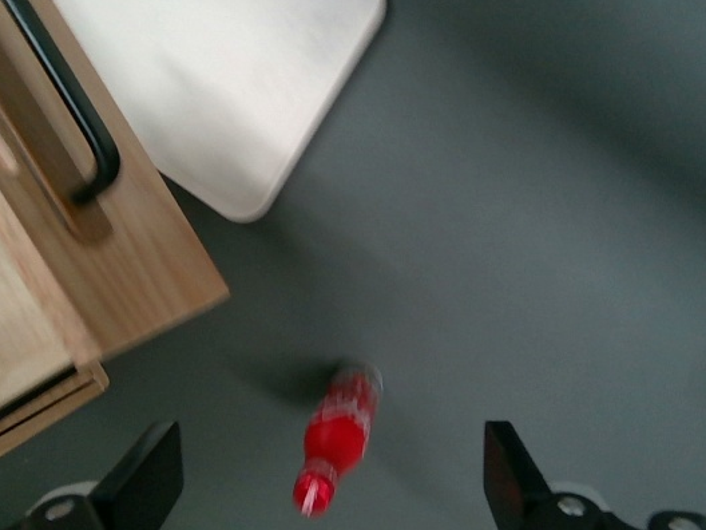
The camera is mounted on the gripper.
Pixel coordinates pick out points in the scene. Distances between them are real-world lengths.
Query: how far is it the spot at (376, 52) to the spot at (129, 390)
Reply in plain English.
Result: The segment joining the spot at (376, 52) and the spot at (129, 390) has a length of 45.6 centimetres.
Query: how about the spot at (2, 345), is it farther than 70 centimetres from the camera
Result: no
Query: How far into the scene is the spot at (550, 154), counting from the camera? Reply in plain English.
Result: The camera is separated from the spot at (550, 154) by 46.6 centimetres.
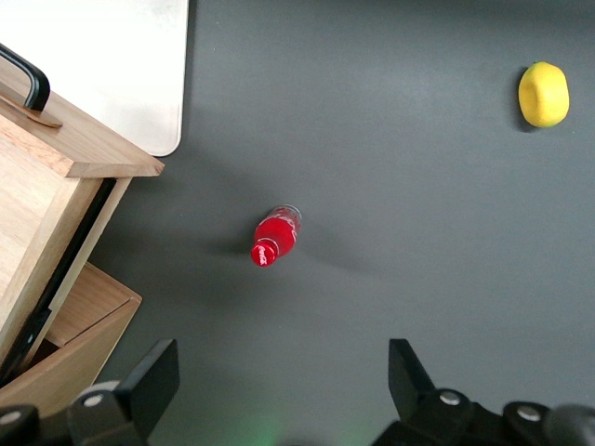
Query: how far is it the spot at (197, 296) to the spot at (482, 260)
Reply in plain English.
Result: The segment joining the spot at (197, 296) and the spot at (482, 260) has a length of 47.0 centimetres.
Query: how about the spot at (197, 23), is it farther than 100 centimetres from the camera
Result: no
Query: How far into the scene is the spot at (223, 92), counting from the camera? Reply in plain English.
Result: The camera is separated from the spot at (223, 92) by 53.9 centimetres.
